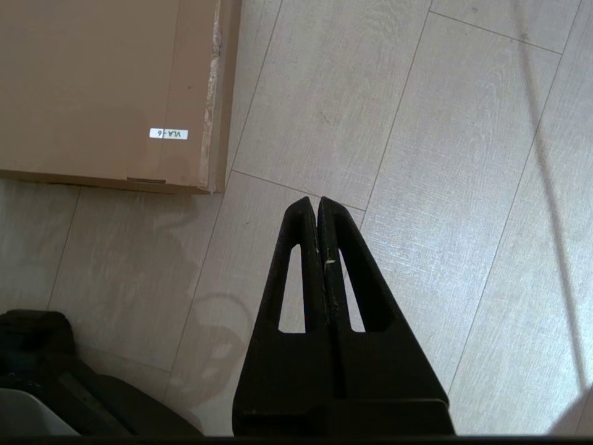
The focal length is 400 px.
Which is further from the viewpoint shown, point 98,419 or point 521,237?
point 521,237

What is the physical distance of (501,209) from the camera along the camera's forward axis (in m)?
0.569

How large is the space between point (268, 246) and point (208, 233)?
0.085 meters

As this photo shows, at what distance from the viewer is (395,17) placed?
0.543 meters

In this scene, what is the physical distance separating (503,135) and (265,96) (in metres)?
0.336

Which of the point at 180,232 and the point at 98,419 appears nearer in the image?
the point at 98,419

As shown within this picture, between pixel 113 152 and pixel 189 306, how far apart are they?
0.234 metres

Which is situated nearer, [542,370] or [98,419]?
[98,419]

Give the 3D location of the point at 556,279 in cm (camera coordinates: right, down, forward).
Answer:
(36.9, 8.2, 57.4)

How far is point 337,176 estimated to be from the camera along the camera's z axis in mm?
557

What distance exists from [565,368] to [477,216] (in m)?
0.256

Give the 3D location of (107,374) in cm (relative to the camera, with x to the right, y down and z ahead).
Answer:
(-27.2, 21.8, 55.8)

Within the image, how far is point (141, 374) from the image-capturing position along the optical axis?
557 mm

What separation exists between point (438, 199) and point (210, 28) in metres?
0.371

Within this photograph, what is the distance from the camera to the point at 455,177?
1.852 ft

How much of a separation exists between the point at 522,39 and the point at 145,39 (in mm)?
497

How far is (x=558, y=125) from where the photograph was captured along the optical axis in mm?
563

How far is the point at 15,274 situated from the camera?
53.5 centimetres

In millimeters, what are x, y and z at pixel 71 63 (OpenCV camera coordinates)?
(-251, -176, 431)

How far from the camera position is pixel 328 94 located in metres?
0.549

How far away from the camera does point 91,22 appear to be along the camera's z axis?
43.4cm
